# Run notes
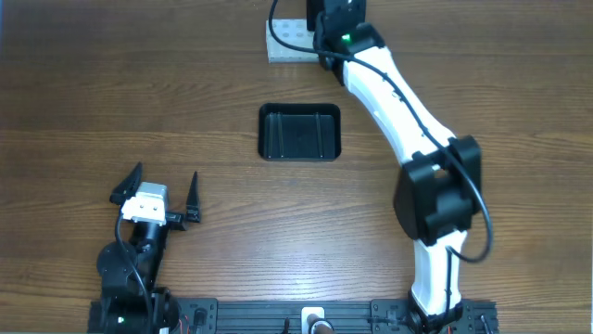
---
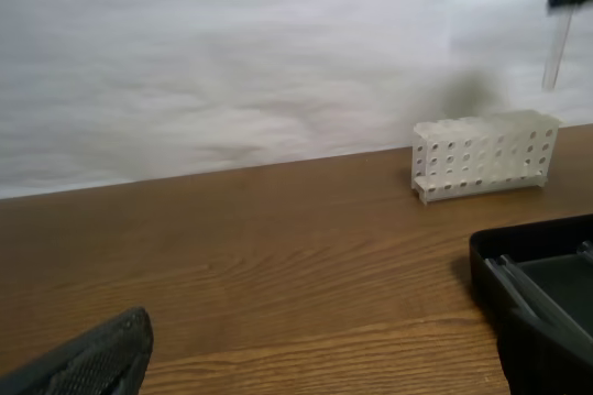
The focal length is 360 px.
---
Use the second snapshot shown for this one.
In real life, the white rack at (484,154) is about 19.4 centimetres long.
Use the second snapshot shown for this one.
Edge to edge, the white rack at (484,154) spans 10.1 centimetres.
